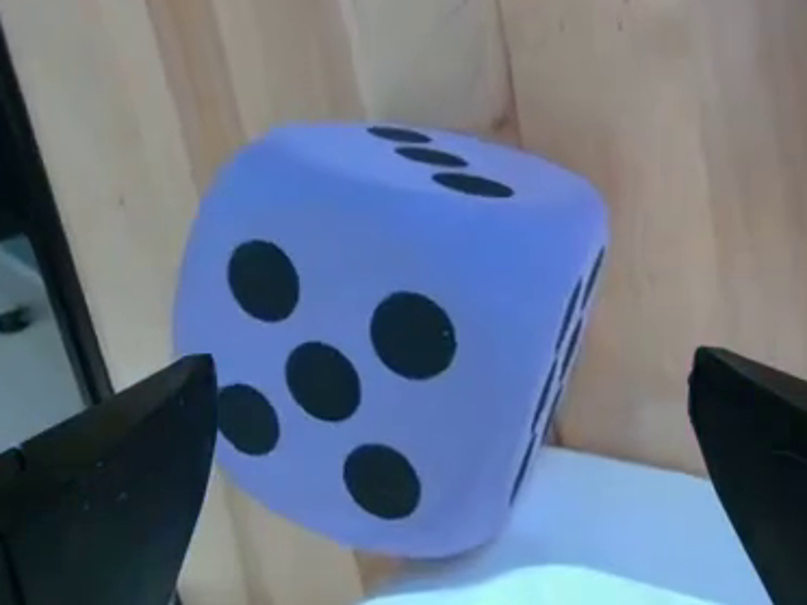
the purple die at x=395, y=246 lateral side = Left
